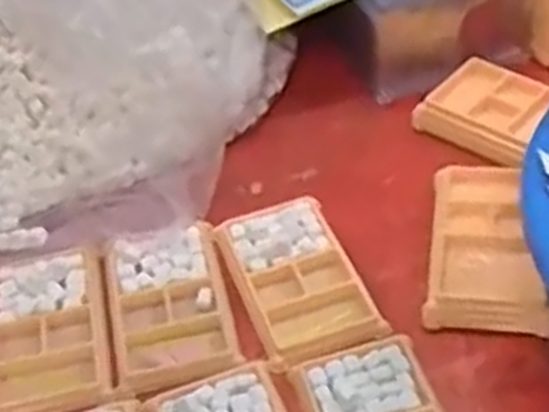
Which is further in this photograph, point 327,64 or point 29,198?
point 327,64

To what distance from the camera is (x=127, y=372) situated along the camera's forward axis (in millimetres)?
582

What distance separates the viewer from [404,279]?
62.5 centimetres

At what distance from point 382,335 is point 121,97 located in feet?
1.02

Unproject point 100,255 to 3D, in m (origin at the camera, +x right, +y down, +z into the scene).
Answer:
(-0.125, 0.036, 0.662)

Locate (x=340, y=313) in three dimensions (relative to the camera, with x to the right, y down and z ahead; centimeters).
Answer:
(4.4, 7.0, 59.7)

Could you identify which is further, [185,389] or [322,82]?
[322,82]

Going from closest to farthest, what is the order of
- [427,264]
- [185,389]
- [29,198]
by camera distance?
[185,389] → [427,264] → [29,198]

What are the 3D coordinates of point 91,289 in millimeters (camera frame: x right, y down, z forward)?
(-126, 58, 638)

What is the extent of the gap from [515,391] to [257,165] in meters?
0.29

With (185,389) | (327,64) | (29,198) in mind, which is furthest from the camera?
(327,64)

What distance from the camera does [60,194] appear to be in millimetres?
704

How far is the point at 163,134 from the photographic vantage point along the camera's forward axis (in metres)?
0.73

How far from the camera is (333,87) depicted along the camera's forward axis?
95.1cm

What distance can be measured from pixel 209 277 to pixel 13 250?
14.8 cm

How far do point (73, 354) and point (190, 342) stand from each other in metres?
0.08

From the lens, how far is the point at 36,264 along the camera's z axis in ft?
2.16

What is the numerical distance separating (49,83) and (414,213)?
1.063 feet

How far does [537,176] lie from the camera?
507mm

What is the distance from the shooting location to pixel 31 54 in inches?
31.83

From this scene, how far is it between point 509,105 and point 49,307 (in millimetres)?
381

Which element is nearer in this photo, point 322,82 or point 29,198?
point 29,198

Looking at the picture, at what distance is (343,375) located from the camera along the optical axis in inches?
21.96
